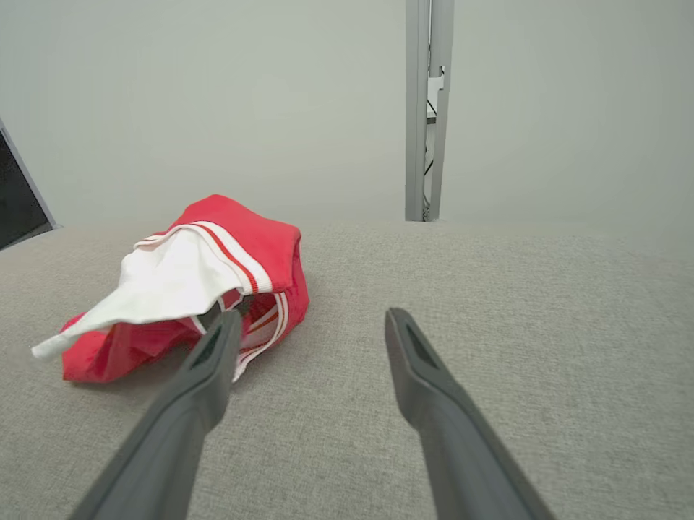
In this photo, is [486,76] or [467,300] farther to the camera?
[486,76]

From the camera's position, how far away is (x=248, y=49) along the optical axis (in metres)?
0.64

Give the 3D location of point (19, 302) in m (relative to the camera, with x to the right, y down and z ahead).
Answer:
(-0.338, 0.043, 0.325)

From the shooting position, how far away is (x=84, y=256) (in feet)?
1.37

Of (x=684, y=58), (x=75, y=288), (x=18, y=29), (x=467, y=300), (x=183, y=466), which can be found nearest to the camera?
(x=183, y=466)

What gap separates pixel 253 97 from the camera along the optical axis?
68.0cm

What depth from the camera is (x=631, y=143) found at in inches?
23.75

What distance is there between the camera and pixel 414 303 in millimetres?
278

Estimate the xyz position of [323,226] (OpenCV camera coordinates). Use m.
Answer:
(-0.031, -0.042, 0.451)

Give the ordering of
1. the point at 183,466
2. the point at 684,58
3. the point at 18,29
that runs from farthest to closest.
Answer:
the point at 18,29
the point at 684,58
the point at 183,466

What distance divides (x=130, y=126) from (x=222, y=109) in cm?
23.3

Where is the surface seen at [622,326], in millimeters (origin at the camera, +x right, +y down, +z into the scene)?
(181, 44, 248)

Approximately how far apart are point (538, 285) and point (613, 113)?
1.505 feet

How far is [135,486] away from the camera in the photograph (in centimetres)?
5.1

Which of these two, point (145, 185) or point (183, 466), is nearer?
point (183, 466)

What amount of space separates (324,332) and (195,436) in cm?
18.6

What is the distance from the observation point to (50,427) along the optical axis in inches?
7.64

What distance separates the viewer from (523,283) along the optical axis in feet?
0.97

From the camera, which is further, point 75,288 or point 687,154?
point 687,154

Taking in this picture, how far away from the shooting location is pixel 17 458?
179 millimetres

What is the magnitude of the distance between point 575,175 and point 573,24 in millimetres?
223

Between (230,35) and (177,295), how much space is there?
62.1cm

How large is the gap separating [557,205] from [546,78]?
0.691 feet
